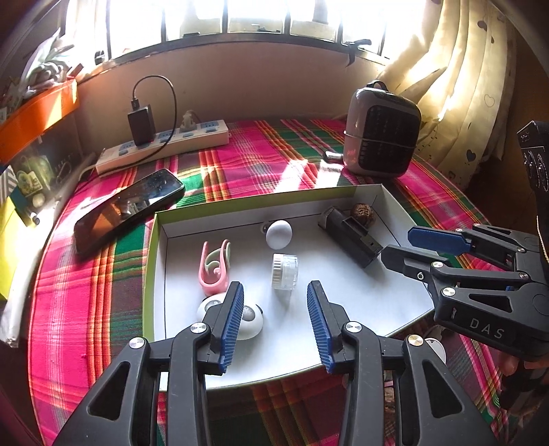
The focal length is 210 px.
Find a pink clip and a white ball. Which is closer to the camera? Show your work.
Pink clip: pixel (214, 271), depth ≈ 15.4 cm
White ball: pixel (279, 233), depth ≈ 17.8 cm
Comparison: 15.4 < 17.8
Closer: pink clip
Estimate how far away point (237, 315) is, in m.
0.098
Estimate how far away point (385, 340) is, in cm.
7.1
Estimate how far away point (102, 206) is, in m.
0.209
